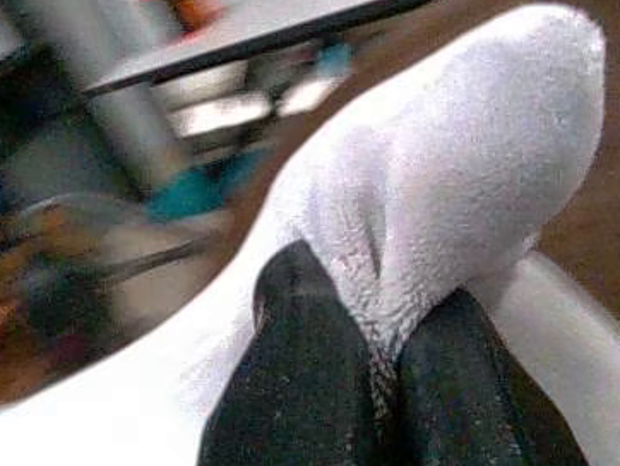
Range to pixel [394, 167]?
7.7 cm.

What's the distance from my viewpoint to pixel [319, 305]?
7.4 cm.

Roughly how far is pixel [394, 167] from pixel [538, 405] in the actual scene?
2.9 cm.

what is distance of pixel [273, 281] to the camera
8.1 cm.

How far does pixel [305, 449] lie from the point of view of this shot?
6.2 cm.

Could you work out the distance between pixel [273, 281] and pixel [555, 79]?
3.8 cm.

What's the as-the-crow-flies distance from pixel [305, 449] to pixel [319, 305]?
1.7 cm.

